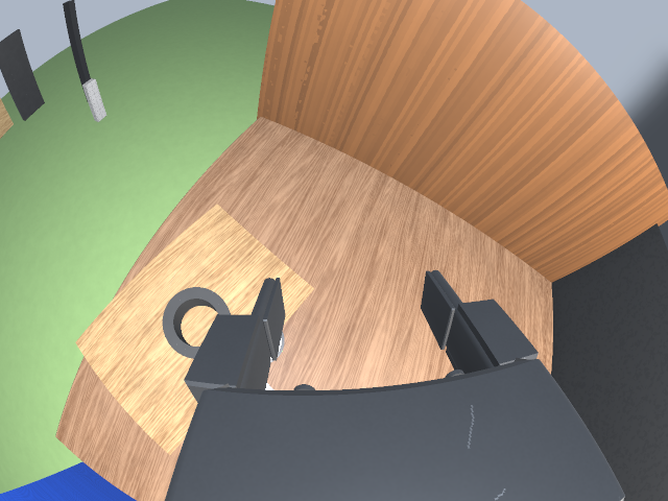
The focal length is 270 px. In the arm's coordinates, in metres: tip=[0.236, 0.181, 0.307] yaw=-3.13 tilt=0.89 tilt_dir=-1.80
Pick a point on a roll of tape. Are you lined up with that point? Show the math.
Roll of tape: pixel (181, 309)
Going straight down, the gripper lands at: (281, 350)
Error right in the image ≈ -0.171 m
Error up in the image ≈ 0.051 m
Image right, in the arm's axes = (cos(yaw), sin(yaw)) = (cos(-3.13), sin(-3.13)) = (-1.000, -0.012)
Image up, in the arm's axes = (-sin(yaw), cos(yaw)) = (0.012, -1.000)
Move = error right × image right + error up × image up = -0.171 × (-1.000, -0.012) + 0.051 × (0.012, -1.000) = (0.172, -0.049) m
Target = tip + move = (0.236, 0.181) + (0.172, -0.049) = (0.408, 0.132) m
Distance to move = √(0.172² + (-0.049)²) = 0.179 m
Lined up (within 0.02 m)? 0.179 ≥ 0.02, so no
